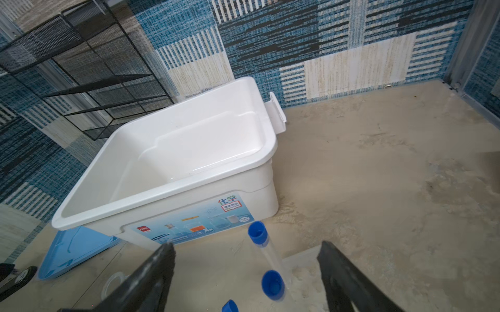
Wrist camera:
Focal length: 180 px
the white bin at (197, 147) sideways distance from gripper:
12.1 cm to the left
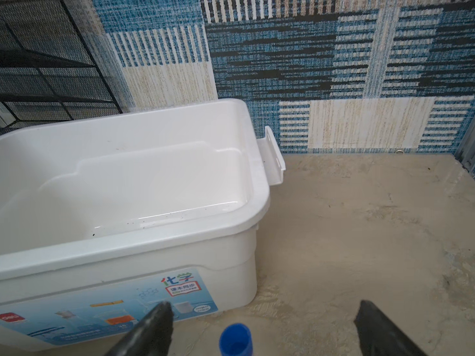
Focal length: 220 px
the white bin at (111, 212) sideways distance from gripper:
26.1 cm to the left
